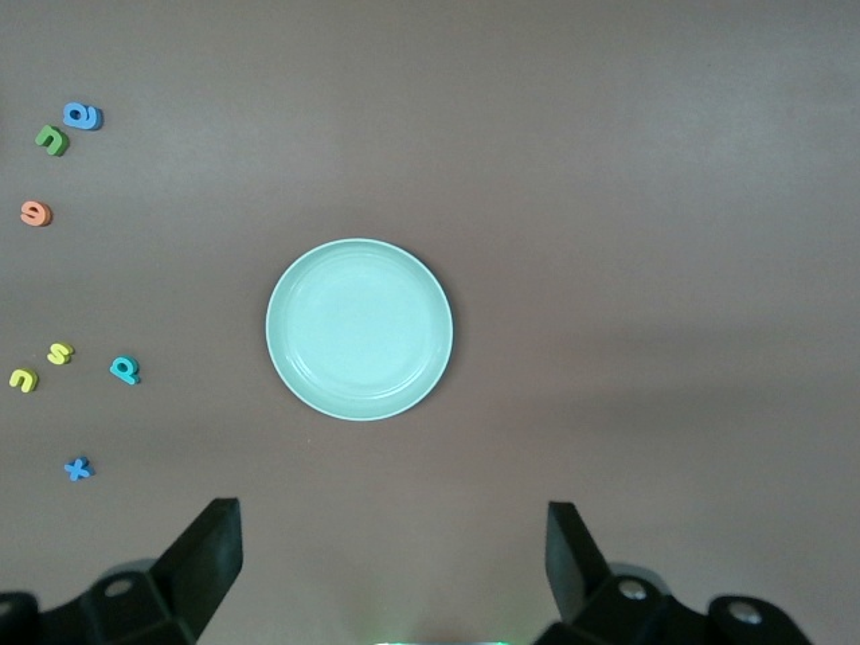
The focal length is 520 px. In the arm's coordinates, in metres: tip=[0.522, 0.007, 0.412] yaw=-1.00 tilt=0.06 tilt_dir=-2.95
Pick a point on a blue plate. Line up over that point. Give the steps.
Blue plate: pixel (359, 325)
Spot straight below the gripper: (428, 314)
Gap right in the picture ~ -0.077 m
Gap up in the picture ~ -0.014 m
Picture right, in the arm's axes = (cos(yaw), sin(yaw)) = (cos(-1.00), sin(-1.00)) = (0.540, -0.841)
Picture up, in the arm's axes = (-sin(yaw), cos(yaw)) = (0.841, 0.540)
Move = gap right * picture right + gap up * picture up = -0.077 * (0.540, -0.841) + (-0.014) * (0.841, 0.540) = (-0.053, 0.057) m
Target = tip + move = (0.522, 0.007) + (-0.053, 0.057) = (0.469, 0.064) m
Length of the move = sqrt((-0.053)**2 + 0.057**2) = 0.078 m
Lined up already (within 0.02 m)? 0.078 >= 0.02, so no
